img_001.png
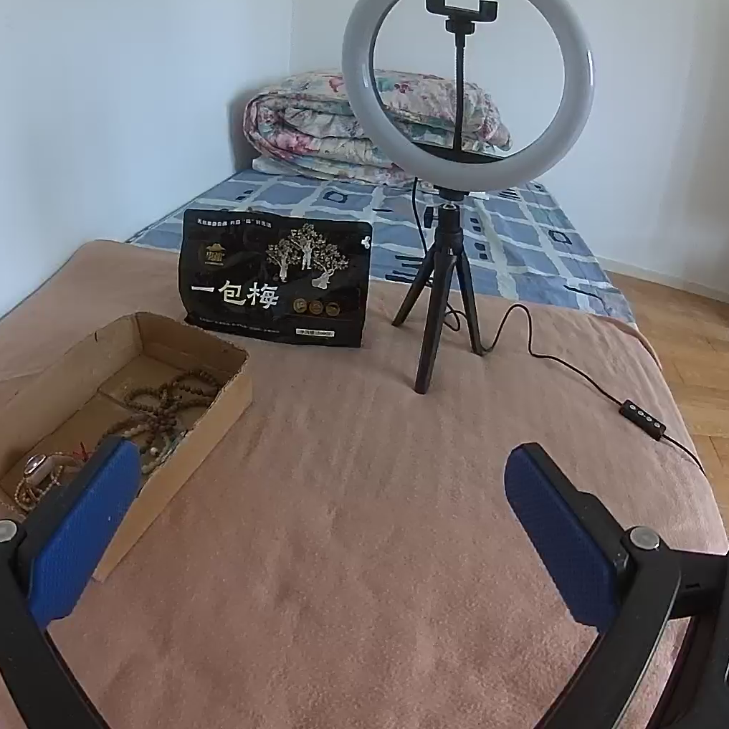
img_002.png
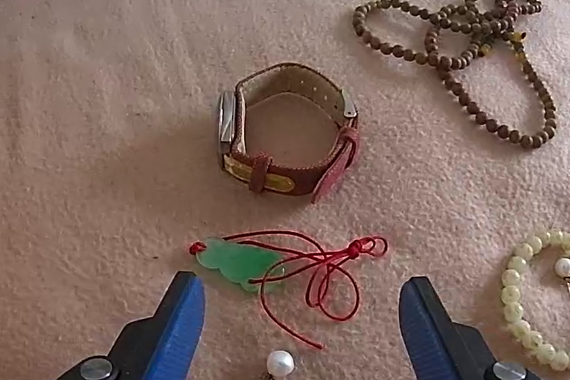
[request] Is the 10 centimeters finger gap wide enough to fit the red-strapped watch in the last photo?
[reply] yep
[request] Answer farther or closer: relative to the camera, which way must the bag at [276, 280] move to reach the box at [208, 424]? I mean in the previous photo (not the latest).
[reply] closer
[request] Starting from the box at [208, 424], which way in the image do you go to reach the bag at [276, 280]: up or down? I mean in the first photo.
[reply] up
